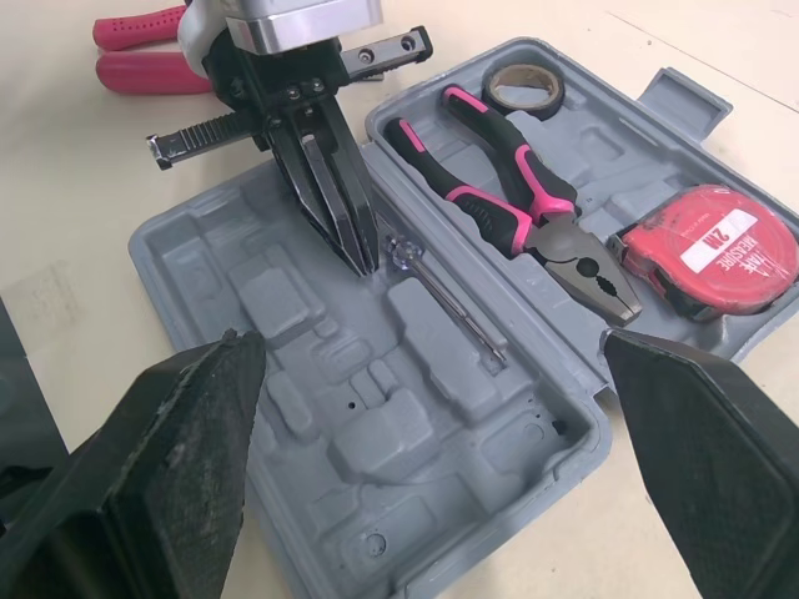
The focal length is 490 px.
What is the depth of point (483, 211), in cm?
22.1
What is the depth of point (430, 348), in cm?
19.3
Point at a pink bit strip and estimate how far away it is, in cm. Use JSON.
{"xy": [526, 224], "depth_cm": 21.4}
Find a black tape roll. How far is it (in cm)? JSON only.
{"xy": [517, 75], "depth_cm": 27.4}
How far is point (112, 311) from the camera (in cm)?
22.7
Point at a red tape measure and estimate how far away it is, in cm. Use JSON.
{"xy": [714, 250], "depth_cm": 19.6}
